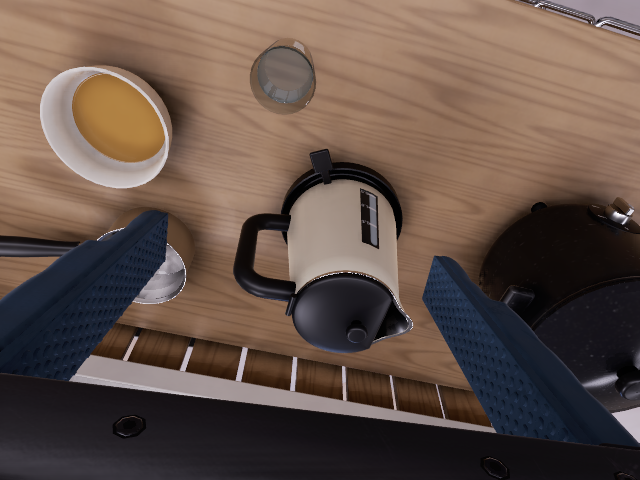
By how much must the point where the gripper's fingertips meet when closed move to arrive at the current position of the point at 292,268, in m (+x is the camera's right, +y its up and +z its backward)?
(-0.024, -0.026, -0.315)

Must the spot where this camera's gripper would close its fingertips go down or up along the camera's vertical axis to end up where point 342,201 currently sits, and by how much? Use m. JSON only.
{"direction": "up", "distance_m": 0.057}

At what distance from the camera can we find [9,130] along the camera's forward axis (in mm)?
598

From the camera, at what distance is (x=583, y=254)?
53.3 centimetres

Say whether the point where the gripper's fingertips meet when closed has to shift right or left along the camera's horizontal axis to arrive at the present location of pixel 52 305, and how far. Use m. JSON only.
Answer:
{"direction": "left", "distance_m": 0.060}

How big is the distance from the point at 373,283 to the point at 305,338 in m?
0.11

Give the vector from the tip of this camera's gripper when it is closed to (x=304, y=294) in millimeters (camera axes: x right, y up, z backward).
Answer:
(-7, -50, -258)

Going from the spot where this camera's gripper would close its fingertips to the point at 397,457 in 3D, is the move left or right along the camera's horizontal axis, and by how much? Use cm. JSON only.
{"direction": "right", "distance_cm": 2.1}

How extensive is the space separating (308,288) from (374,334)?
0.10m

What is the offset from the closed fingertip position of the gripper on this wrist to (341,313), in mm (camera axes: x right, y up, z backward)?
(32, -71, -265)

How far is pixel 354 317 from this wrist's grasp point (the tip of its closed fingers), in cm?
28.3

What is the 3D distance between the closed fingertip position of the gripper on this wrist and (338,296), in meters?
0.26

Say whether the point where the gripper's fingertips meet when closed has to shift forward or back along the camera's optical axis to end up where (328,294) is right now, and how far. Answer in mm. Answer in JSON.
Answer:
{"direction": "forward", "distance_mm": 253}

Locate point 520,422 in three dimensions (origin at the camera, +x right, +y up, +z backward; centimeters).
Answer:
(5.6, -5.1, -12.2)

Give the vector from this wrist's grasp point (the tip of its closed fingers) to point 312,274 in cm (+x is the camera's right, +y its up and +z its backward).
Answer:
(0.1, -2.9, -26.4)

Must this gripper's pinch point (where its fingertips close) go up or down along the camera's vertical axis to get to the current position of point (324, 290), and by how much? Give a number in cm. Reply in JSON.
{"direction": "down", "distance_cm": 4.5}

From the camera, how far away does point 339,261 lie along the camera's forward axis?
47.0 cm

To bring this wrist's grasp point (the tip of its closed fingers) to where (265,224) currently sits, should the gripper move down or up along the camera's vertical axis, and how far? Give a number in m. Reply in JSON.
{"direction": "up", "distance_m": 0.029}

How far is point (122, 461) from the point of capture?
60 millimetres

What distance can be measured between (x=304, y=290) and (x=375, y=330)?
9.7cm
